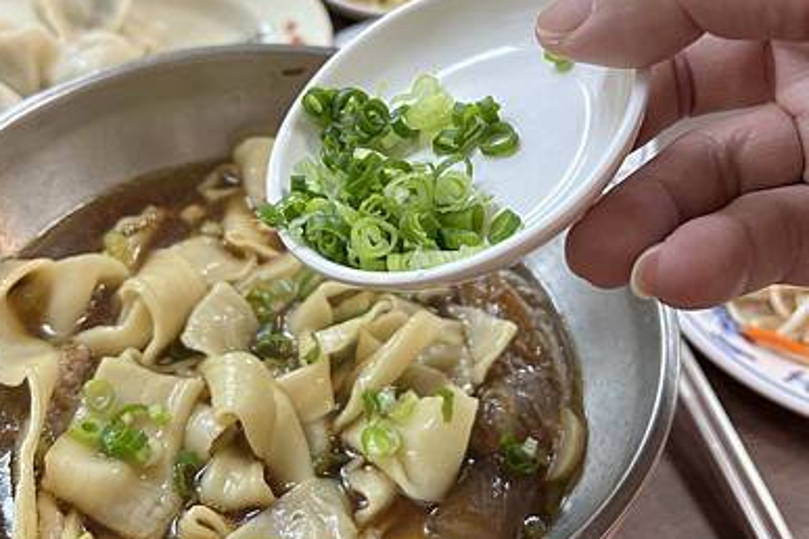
- Length of the straight line joining the white oval dish at x=523, y=90 and the wide flat noodle at x=34, y=360? No need to be exact.
- ~0.16 metres.
- Report the depth value at the spot at pixel x=241, y=306. No need to be exact.
- ~0.50 metres.
- how far away is the wide flat noodle at x=34, y=360 from the camera in this shot
No need to be exact.
- ~0.47 metres.
